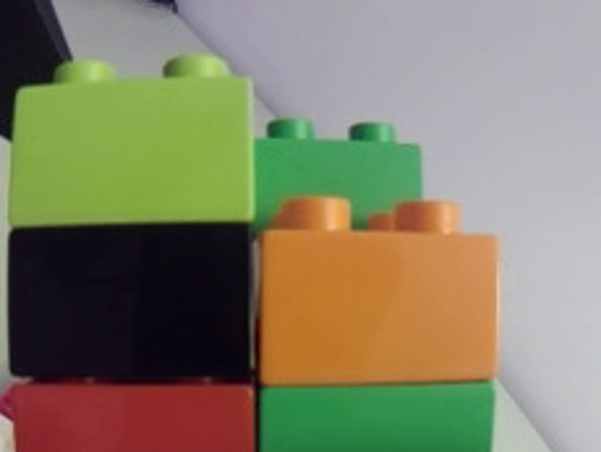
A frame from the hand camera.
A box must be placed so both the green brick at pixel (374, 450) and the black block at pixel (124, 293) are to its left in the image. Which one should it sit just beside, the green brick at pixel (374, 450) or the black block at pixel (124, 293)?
the green brick
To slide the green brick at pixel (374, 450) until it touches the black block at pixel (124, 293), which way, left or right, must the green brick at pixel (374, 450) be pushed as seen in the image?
left
